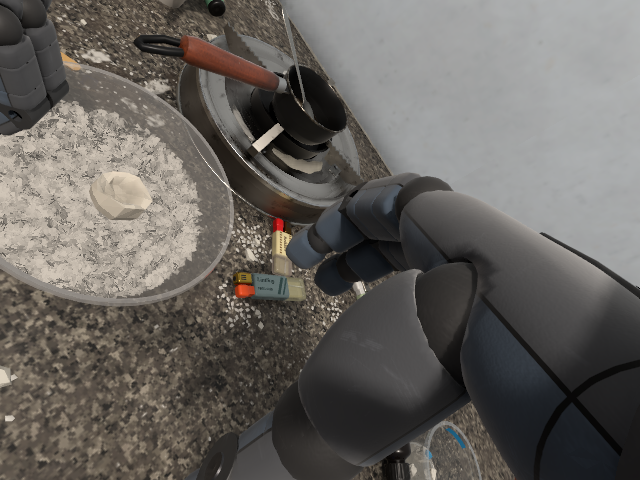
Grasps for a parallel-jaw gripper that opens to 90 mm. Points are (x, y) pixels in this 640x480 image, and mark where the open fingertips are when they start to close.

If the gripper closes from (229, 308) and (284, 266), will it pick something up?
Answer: No

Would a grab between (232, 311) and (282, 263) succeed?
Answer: No

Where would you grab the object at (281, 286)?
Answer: [[256, 266], [263, 312]]

